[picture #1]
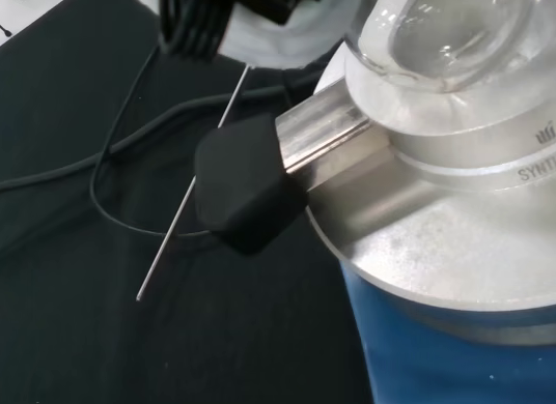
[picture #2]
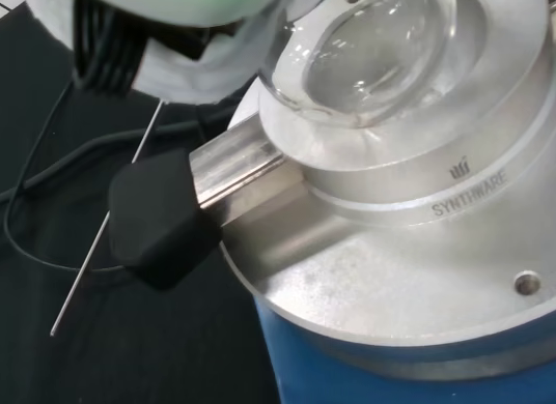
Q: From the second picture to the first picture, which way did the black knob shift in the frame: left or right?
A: right
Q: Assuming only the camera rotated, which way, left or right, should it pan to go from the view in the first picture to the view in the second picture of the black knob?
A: right
